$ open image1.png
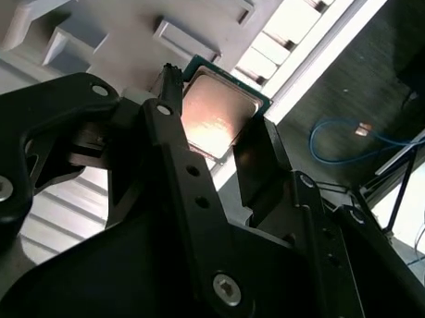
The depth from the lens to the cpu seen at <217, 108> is 151 mm.
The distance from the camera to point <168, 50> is 312 mm.
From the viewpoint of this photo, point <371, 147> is 1408 mm away.
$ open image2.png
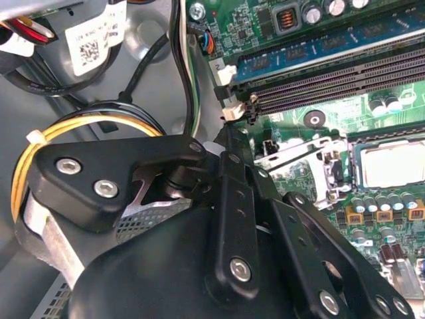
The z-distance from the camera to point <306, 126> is 154 mm.
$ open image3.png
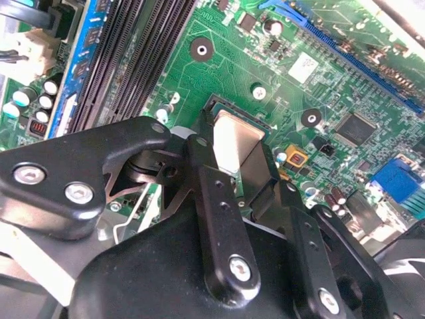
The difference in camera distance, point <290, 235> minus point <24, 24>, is -33 mm.
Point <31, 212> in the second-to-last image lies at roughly 77 mm from the camera.
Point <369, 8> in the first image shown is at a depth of 306 mm.
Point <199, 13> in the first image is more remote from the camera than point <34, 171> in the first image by 203 mm.
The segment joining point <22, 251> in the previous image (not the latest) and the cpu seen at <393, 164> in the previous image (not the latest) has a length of 213 mm.
